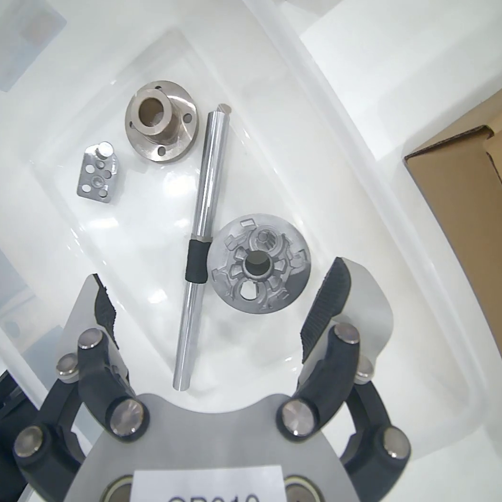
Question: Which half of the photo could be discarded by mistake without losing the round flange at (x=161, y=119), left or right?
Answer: right

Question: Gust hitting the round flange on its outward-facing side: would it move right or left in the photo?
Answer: right

